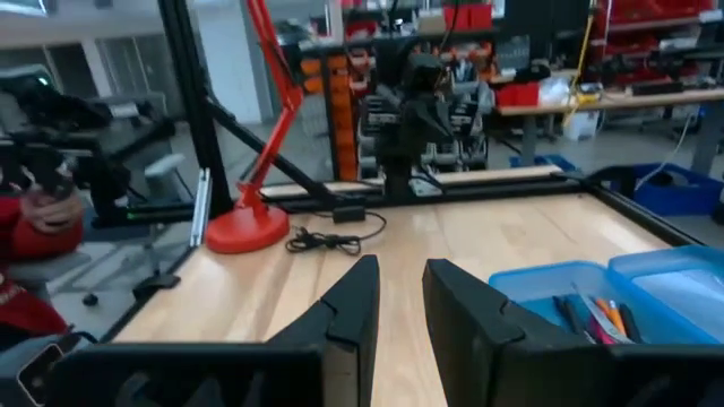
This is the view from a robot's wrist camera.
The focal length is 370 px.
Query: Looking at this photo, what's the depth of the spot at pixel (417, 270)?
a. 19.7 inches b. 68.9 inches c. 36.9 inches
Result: a
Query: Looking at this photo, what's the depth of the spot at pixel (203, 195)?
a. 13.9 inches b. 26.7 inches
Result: b
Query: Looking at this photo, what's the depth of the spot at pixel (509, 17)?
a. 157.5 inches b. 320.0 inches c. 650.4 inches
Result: a
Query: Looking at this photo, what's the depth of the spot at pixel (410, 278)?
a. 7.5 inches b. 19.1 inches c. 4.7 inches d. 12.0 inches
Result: b
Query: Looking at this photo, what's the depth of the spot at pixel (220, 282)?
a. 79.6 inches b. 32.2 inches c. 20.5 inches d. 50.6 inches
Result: c
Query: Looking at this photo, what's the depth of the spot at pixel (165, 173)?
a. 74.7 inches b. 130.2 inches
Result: a
